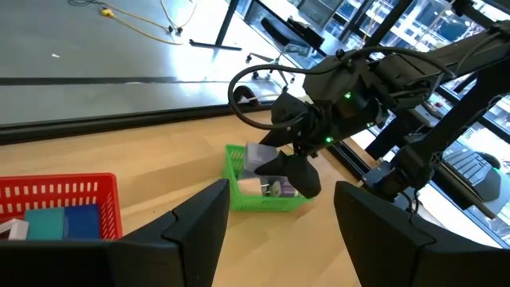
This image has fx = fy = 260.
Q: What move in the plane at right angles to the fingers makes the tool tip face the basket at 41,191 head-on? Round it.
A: Approximately 10 inches to the left and 4 inches down.
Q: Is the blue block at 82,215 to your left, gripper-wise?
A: yes
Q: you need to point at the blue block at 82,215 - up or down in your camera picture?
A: The gripper should go down.
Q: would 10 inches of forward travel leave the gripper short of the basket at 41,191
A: no
